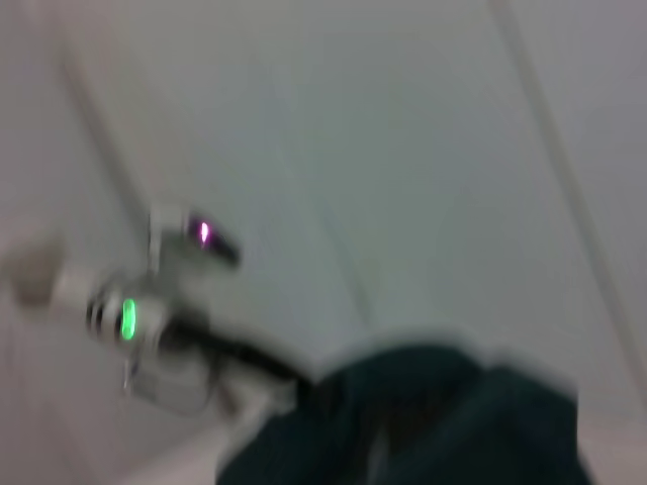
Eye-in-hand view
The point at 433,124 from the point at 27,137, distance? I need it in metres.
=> 0.941 m
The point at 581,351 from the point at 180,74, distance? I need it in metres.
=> 0.688 m
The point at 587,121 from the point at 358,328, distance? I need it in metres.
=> 0.491 m
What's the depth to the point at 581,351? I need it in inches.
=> 21.8 in
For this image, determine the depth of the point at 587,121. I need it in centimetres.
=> 45.0 cm
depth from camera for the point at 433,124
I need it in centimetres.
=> 57.3 cm
